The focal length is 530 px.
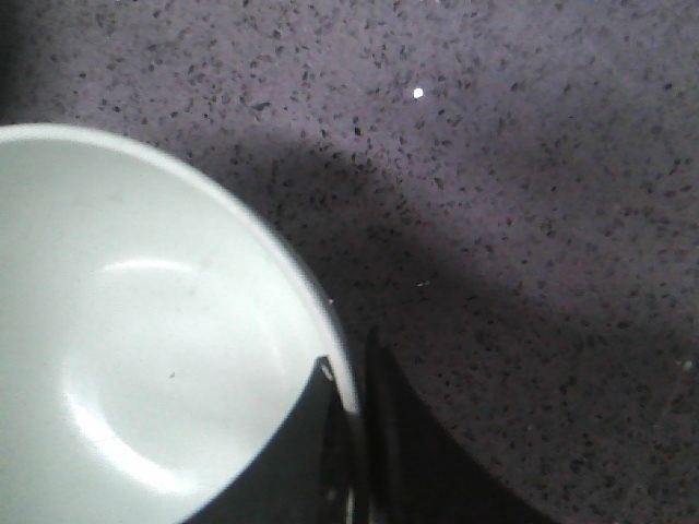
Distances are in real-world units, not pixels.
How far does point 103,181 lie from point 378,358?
0.073 m

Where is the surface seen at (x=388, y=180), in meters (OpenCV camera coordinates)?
(0.011, -0.022, 0.166)

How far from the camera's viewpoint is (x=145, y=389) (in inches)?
5.77

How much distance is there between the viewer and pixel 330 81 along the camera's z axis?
0.560 feet

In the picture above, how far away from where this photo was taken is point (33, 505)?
0.138m

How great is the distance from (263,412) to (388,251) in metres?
0.060

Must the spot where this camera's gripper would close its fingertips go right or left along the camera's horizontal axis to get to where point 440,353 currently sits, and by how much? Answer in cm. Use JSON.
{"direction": "right", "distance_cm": 2.6}

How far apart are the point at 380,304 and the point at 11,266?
10.0 cm

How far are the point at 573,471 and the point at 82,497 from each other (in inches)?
5.31

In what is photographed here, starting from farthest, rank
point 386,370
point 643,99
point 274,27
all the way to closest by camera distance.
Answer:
point 274,27, point 643,99, point 386,370

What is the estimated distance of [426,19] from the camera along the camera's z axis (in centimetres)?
16.7

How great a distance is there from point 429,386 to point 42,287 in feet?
0.365

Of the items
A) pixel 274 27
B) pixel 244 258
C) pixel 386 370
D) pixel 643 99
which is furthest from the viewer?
pixel 274 27

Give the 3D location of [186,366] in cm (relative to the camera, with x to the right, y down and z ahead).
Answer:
(-4.5, 3.1, 14.5)

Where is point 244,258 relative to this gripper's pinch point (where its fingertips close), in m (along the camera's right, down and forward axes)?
(-0.028, -0.030, 0.015)

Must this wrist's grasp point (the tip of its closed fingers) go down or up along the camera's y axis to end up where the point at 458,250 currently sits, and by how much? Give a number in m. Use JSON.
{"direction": "up", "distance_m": 0.032}

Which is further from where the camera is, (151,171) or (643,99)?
(643,99)

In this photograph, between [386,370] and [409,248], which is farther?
[409,248]

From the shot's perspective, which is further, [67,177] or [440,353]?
[440,353]

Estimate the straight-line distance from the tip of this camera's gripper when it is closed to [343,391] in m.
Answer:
0.022

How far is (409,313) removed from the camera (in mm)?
164

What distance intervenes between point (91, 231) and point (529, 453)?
0.442 feet

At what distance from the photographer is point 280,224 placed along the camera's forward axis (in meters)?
0.172

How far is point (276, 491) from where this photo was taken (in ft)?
0.224

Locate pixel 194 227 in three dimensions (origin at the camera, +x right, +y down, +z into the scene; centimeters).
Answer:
(-3.9, -0.6, 13.1)

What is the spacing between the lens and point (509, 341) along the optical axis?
15.8 centimetres

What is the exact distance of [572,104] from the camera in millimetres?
158
